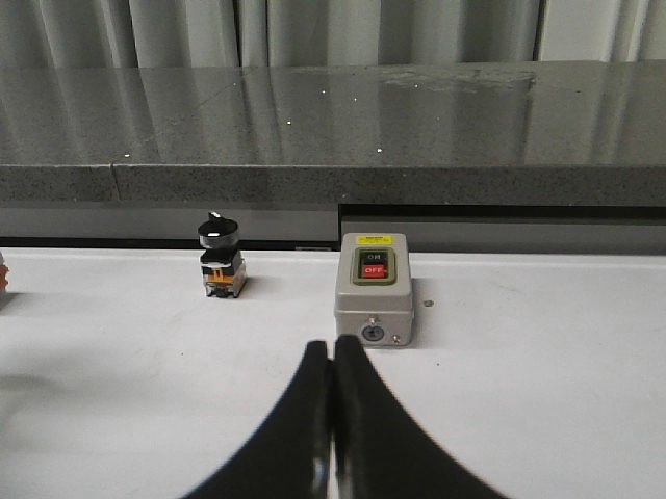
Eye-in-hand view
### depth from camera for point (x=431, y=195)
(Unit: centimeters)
48.6 cm.

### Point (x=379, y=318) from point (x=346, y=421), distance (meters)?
0.298 m.

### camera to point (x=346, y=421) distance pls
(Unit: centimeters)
8.3 cm.

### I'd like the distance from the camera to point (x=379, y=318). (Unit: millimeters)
377 mm.

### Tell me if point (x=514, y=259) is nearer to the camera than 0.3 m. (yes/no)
No.

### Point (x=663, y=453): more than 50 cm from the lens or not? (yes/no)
No.

